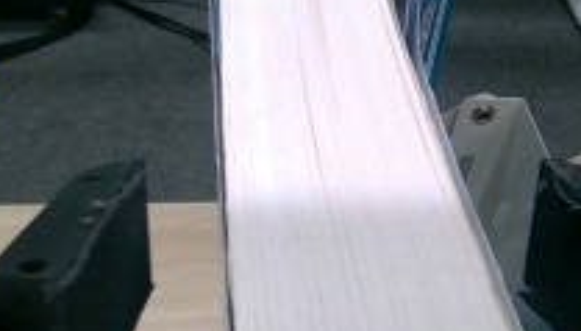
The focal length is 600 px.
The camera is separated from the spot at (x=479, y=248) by 7 cm.
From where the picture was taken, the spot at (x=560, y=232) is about 9 cm away.
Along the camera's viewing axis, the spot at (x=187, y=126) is 131 cm out.
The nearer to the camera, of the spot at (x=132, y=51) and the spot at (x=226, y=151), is the spot at (x=226, y=151).
